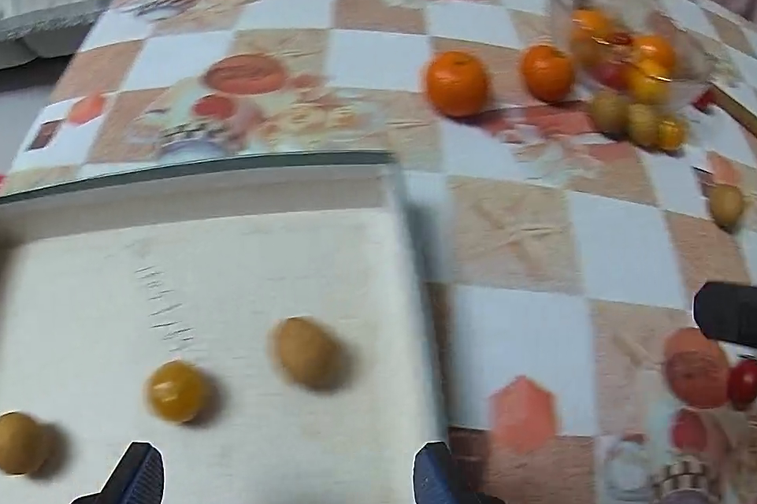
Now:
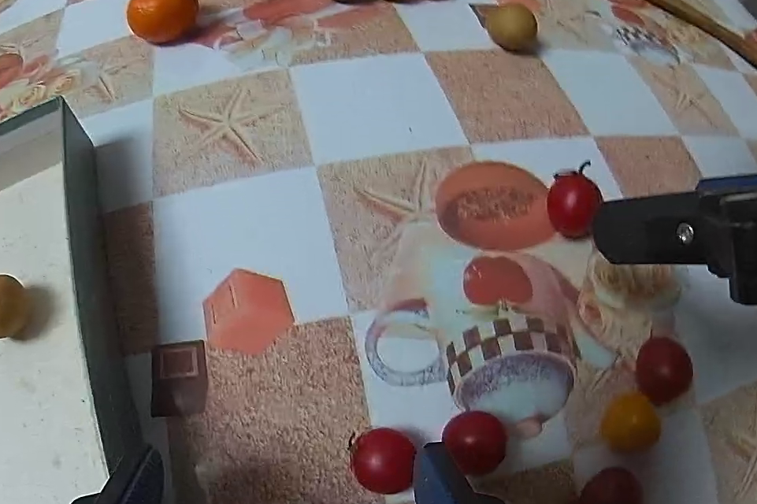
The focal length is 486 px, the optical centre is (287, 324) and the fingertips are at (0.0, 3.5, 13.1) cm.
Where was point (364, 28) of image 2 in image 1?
[618, 168]
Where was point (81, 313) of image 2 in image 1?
[428, 390]
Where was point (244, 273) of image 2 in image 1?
[526, 381]
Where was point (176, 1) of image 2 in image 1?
[477, 84]
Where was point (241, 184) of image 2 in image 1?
[527, 295]
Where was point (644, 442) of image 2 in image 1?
out of view
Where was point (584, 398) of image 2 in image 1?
out of view
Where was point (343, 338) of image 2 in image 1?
[588, 454]
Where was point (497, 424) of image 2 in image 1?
out of view
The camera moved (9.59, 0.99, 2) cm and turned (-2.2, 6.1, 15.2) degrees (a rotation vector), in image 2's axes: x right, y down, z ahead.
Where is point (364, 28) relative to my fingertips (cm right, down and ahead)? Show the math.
Same point in image 1: (618, 168)
Lens distortion: too large to triangulate
Estimated depth ~ 21.4 cm
Right of the camera ~ 3.9 cm
Down from the camera ~ -15.2 cm
Offset = (right, down, depth) - fingertips = (3.9, -15.2, 21.4) - (0.0, 3.5, 13.1) = (3.9, -18.7, 8.3) cm
Would closing now pinch that exact spot? no
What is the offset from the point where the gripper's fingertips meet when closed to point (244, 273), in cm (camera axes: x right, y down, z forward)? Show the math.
Same point in image 1: (526, 381)
Lens distortion: too large to triangulate
Estimated depth ~ 17.2 cm
Right of the camera = (x - centre x) * depth / focal length = (244 - 287) * 17.2 / 486 = -1.5 cm
Down from the camera = (y - centre y) * depth / focal length = (273 - 324) * 17.2 / 486 = -1.8 cm
Offset = (right, down, depth) - fingertips = (-1.5, -1.8, 17.2) - (0.0, 3.5, 13.1) = (-1.5, -5.3, 4.1) cm
Would closing now pinch that exact spot? no
